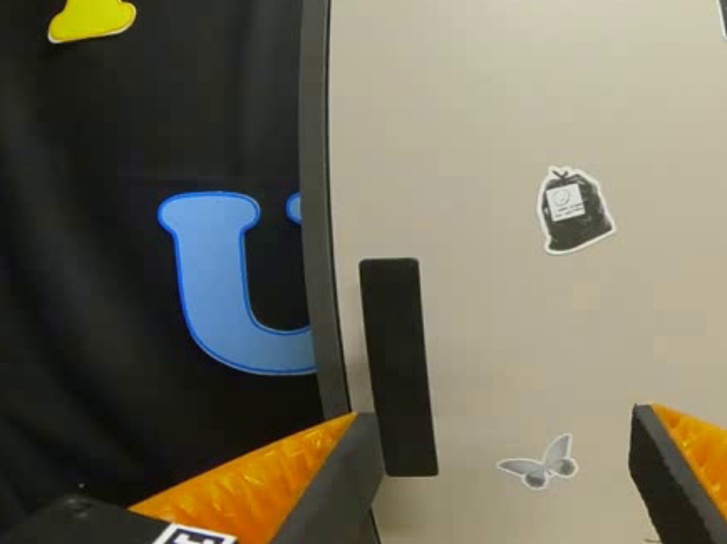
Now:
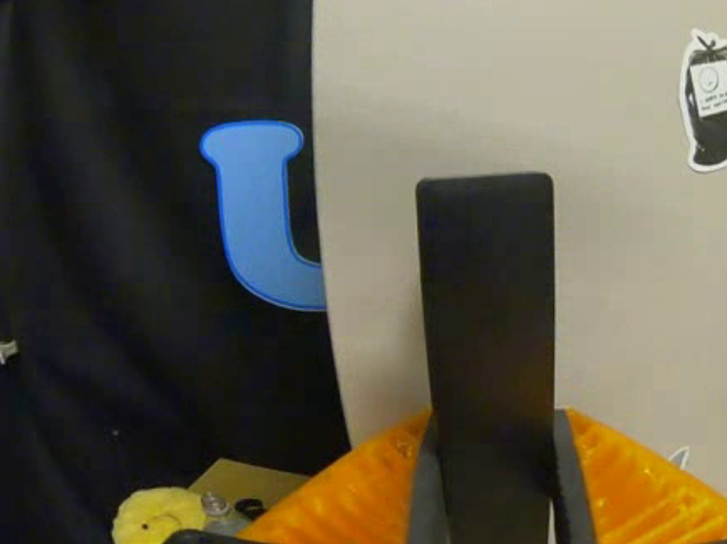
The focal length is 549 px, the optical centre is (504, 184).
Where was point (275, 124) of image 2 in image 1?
[235, 197]
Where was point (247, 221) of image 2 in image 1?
[206, 289]
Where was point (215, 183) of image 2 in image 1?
[173, 250]
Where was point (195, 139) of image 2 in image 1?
[153, 207]
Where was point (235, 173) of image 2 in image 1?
[193, 241]
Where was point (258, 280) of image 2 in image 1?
[218, 345]
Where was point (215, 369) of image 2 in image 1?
[174, 425]
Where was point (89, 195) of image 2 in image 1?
[49, 254]
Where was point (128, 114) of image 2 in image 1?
[86, 177]
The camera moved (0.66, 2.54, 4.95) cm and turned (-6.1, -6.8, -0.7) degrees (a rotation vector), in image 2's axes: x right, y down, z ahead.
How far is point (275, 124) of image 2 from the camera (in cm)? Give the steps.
Same point in image 1: (235, 197)
Lens distortion: too large to triangulate
Depth ≈ 67.0 cm
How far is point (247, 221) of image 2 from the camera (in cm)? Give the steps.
Same point in image 1: (206, 289)
Lens distortion: too large to triangulate
Depth ≈ 66.5 cm
